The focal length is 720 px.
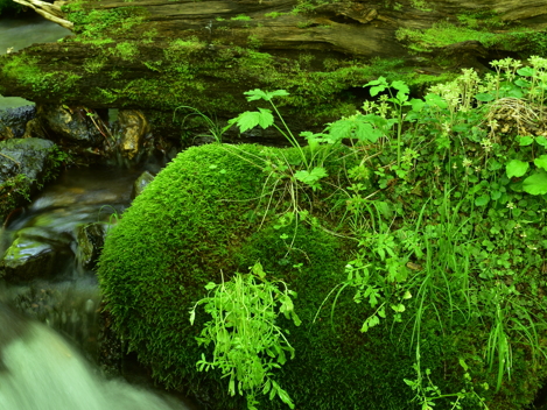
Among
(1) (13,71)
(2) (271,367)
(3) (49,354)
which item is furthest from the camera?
(1) (13,71)

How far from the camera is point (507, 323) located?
2.97m

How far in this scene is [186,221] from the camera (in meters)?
3.15

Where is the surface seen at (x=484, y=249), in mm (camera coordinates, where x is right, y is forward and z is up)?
(801, 3003, -169)

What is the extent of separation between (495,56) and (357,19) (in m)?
0.78

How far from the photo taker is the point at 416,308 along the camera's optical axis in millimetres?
2942

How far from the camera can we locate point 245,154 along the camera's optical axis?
11.0ft

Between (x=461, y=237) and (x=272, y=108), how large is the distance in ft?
4.97

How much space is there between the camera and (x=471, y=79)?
10.2ft

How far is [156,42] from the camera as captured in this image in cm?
426

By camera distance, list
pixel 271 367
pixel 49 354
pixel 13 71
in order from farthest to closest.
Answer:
pixel 13 71, pixel 49 354, pixel 271 367

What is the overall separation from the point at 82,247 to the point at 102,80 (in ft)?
3.54

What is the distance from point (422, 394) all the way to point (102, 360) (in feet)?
4.82

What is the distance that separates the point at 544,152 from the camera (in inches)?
118

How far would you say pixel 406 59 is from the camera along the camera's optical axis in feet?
13.9

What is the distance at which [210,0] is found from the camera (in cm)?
456

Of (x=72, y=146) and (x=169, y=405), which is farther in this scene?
(x=72, y=146)

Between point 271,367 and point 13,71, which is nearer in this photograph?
point 271,367

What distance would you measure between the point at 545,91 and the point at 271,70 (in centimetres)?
141

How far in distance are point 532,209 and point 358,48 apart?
1616 millimetres

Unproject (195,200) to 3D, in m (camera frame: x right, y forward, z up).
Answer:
(-0.35, 3.20, 0.02)

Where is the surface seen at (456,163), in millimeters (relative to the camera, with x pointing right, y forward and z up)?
(709, 3029, 169)

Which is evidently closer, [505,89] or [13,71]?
[505,89]
